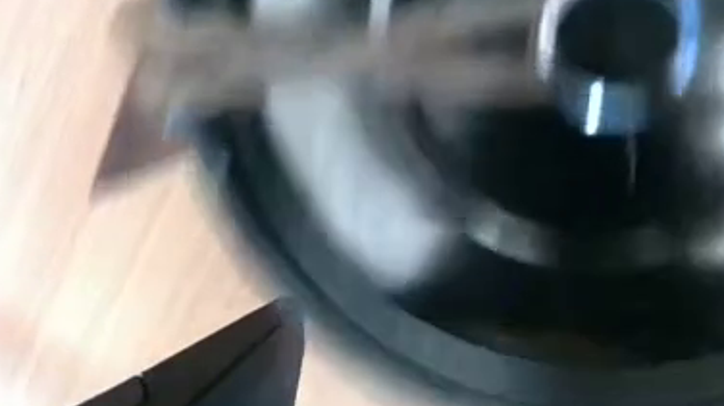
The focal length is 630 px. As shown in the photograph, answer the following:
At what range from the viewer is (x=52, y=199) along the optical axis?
0.569ft

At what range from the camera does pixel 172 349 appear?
17.7cm

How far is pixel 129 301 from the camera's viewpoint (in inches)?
6.93

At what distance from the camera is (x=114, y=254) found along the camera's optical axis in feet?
0.57

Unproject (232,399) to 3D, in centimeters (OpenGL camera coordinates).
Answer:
(-1.6, -2.4, -7.8)

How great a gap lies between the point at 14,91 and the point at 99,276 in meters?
0.05

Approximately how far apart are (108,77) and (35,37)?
0.067 feet

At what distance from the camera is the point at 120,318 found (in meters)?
0.18

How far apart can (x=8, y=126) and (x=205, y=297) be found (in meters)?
0.07

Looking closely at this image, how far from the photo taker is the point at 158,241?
0.17m

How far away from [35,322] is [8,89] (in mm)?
65

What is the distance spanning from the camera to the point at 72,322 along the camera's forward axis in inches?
7.20

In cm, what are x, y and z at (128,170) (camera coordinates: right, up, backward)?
(-5.8, 0.8, -16.5)

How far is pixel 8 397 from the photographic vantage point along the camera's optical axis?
7.76 inches
